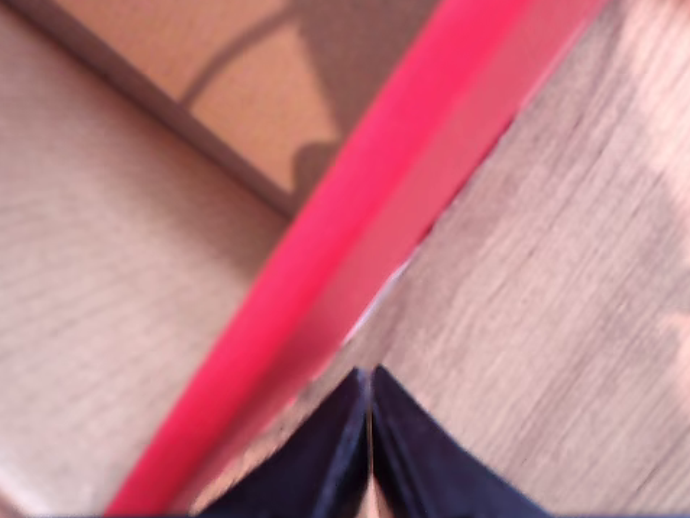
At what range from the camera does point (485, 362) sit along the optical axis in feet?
0.58

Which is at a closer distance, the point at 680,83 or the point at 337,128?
the point at 680,83

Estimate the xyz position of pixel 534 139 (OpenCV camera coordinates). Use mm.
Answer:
(47, -30, 162)

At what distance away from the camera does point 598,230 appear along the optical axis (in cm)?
16.1

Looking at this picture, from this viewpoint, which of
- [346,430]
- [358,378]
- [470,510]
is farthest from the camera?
[358,378]

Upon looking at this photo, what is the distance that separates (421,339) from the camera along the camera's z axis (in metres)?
0.18

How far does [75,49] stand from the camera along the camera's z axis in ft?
0.66

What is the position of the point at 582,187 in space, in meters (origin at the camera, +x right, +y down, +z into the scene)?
(0.058, -0.018, 0.160)

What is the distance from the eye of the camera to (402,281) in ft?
0.59

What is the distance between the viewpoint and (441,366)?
0.18 metres

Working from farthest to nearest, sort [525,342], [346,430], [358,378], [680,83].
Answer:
[525,342]
[680,83]
[358,378]
[346,430]

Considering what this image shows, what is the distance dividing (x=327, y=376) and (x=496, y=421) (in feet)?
0.16

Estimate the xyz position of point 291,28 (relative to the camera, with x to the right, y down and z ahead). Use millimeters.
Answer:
(-15, -63, 178)

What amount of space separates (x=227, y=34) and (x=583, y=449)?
149 mm

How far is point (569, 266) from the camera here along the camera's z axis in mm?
165

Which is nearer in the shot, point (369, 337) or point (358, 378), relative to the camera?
point (358, 378)

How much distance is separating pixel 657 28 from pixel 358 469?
0.390 feet

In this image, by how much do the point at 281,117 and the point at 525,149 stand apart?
68mm

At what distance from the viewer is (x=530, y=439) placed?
17.6cm

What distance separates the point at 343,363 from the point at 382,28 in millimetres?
94

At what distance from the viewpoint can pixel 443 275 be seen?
0.576 feet

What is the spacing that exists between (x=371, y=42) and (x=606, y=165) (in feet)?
0.22
